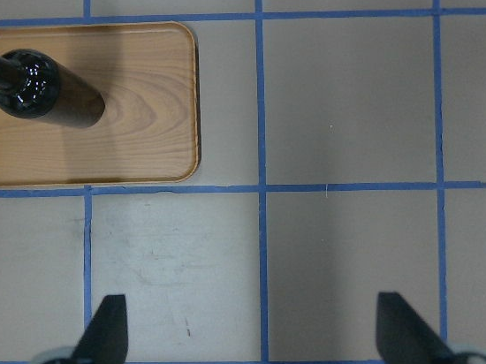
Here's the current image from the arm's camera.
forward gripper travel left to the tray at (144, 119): 0.413 metres.
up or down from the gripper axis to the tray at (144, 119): Up.
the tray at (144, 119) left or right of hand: Left.
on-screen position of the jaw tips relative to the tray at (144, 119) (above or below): Below.
